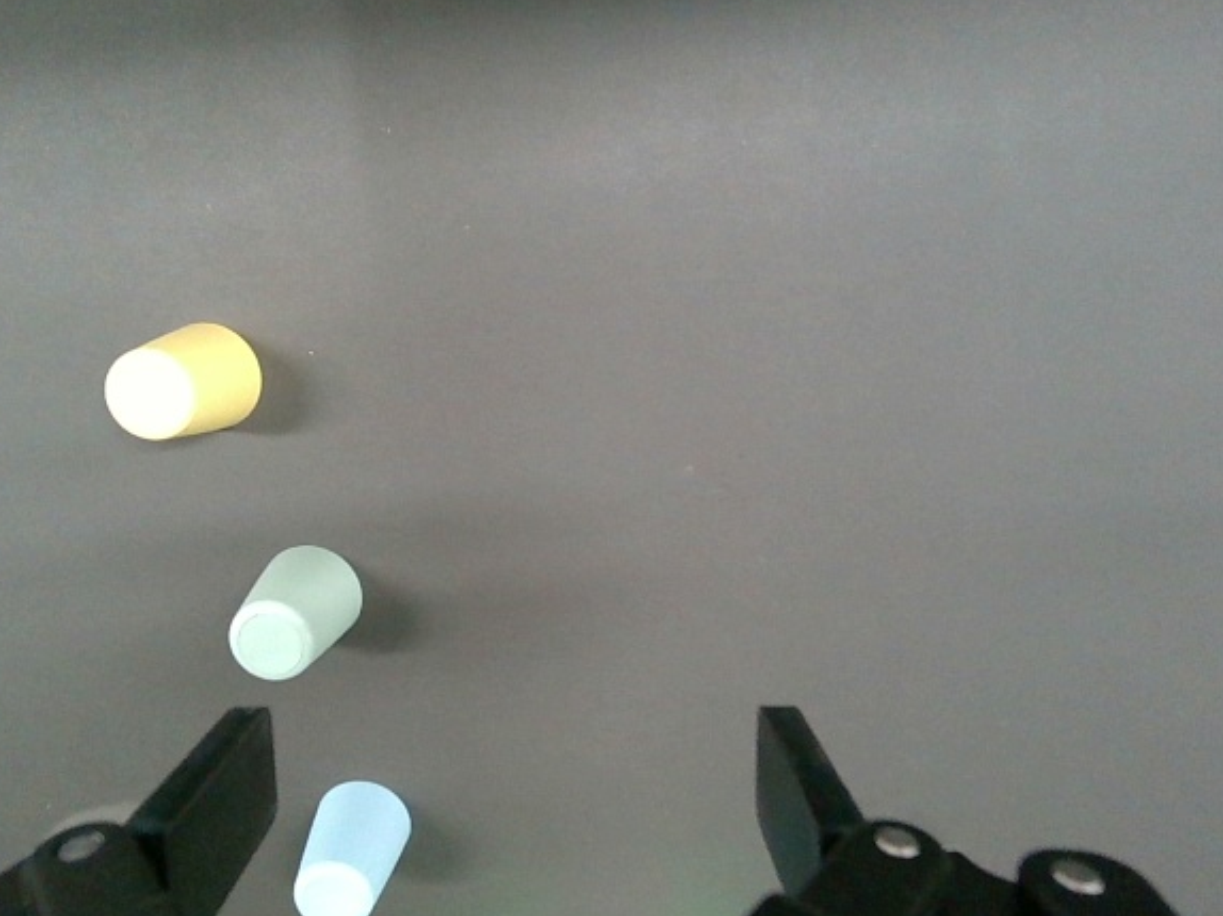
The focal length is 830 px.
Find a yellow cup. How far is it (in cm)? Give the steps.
Location: (194, 380)
Endpoints: (106, 401), (259, 363)
Apparent size = sqrt((259 - 106)**2 + (401 - 363)**2) = 158 px
Actual size ~ 10.2 cm
Distance = focal length * actual size / apparent size = 830 * 10.2 / 158 = 53.6 cm
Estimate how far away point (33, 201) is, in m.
0.558
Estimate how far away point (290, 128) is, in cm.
54.3
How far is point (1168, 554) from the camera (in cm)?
59.0
